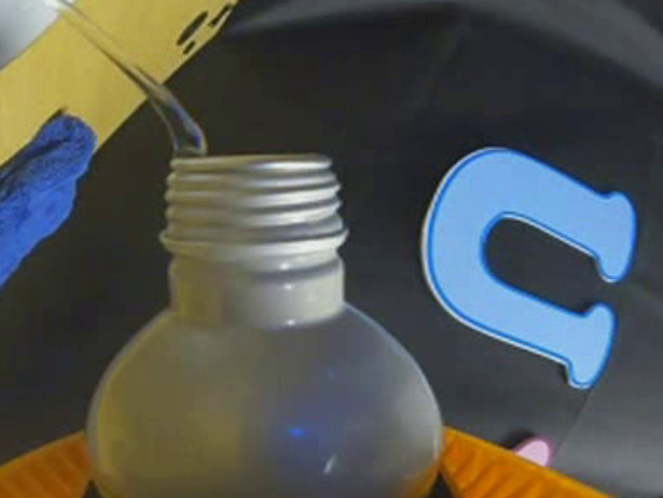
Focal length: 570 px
Give me the range from the camera to the spot at x=522, y=116. Measure in m.
0.561
If you stretched a string from the spot at x=579, y=224 straight to the spot at x=515, y=393, how long would it be? Measure in m.
0.222
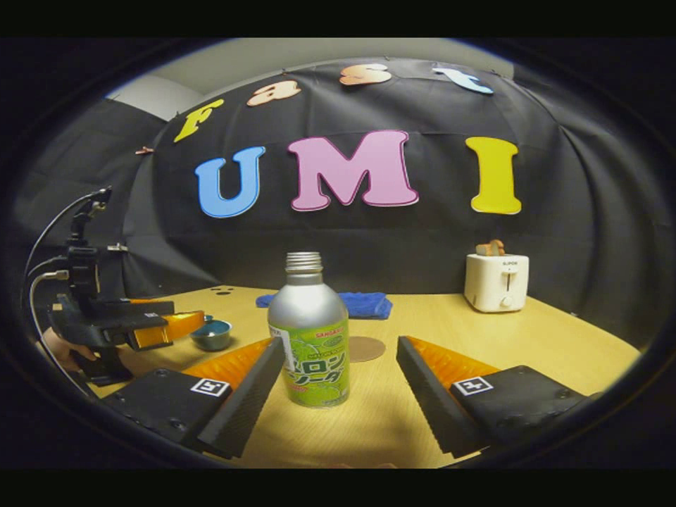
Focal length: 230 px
Give me the range from the camera to the coaster seen at x=367, y=348. Measure in m.
0.346
If you stretched a string from the teacup seen at x=211, y=335 straight to the coaster seen at x=367, y=348, how long would it be? Measure in m.
0.257
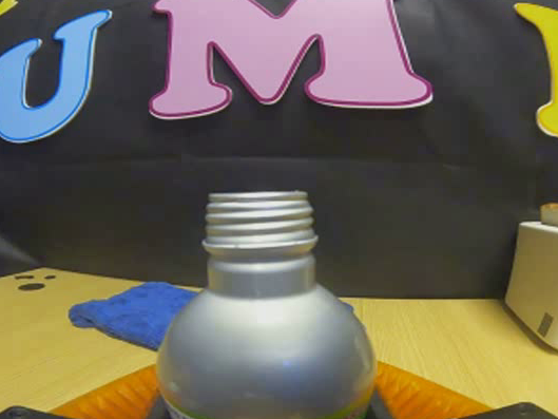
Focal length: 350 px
Give me the range from the camera to the bottle seen at x=264, y=368. Measure in m.
0.075
If you stretched a string from the bottle seen at x=264, y=368 straight to the spot at x=214, y=67, how long would it be? Measure in m.
0.448
